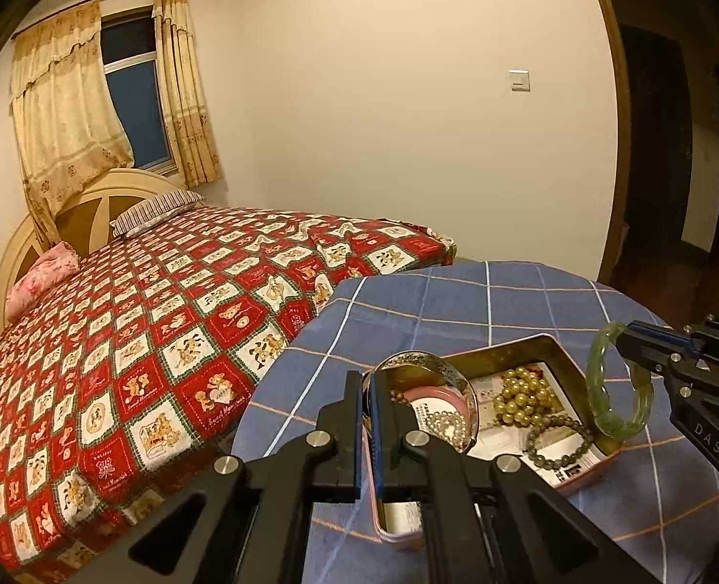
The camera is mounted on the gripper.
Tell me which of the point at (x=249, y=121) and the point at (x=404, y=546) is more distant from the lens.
The point at (x=249, y=121)
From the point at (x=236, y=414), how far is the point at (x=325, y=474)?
11.9 inches
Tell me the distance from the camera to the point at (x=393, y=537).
5.2 inches
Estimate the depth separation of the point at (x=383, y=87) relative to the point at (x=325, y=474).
49.7 inches
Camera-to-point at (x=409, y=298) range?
16.1 inches
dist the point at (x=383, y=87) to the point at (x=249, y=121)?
53.3 inches
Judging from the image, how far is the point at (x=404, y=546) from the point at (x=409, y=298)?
12.3 inches
